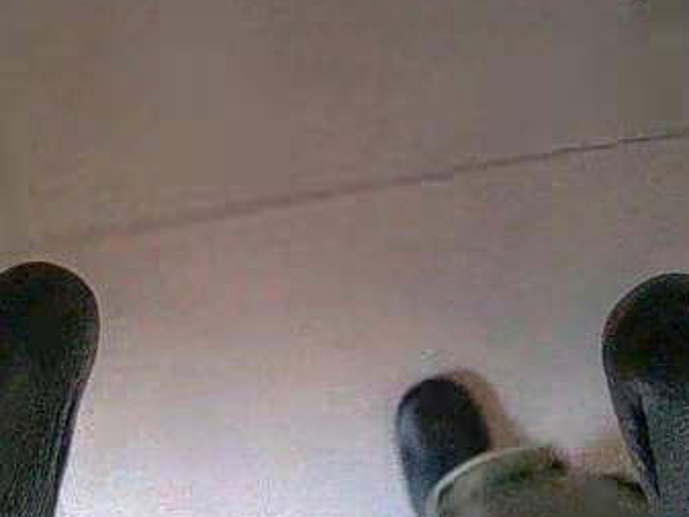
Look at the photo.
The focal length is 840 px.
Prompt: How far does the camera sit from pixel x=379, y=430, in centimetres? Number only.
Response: 63

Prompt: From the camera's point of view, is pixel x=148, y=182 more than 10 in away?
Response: Yes

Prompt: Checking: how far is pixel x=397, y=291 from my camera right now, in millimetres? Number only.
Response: 629

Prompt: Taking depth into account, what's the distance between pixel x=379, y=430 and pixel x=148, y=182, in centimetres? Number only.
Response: 26

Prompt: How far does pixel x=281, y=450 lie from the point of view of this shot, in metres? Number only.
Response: 0.63

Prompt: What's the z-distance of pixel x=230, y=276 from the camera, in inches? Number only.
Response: 25

